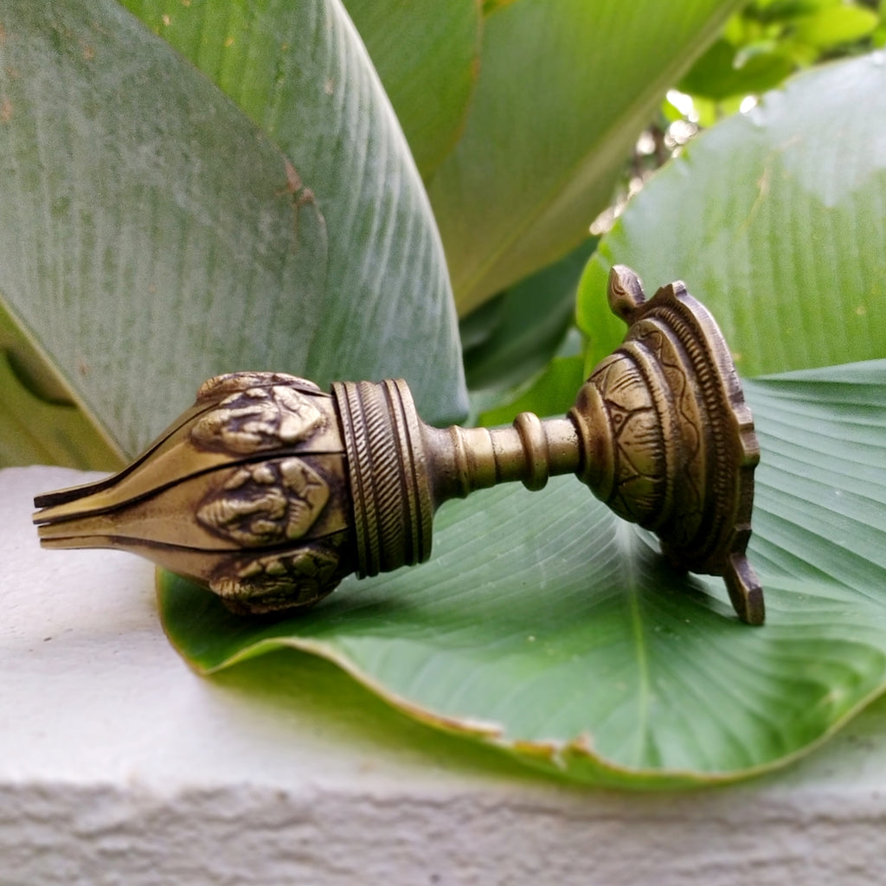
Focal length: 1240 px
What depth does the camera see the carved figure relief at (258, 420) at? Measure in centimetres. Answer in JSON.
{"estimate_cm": 26.4}
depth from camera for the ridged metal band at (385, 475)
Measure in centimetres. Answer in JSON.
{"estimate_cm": 26.5}
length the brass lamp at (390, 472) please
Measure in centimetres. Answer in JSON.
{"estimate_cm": 15.6}
